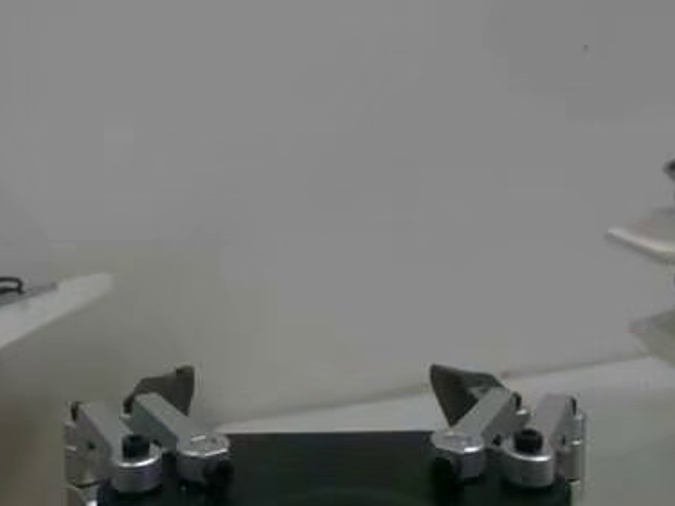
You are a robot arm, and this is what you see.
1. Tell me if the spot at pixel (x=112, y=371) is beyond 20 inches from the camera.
Yep
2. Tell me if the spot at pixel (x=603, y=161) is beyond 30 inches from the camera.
Nope
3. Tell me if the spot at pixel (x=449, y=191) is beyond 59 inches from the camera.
Nope
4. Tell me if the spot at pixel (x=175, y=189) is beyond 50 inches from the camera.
Nope
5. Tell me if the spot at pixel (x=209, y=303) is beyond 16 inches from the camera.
Yep
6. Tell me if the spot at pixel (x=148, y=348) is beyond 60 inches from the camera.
Nope
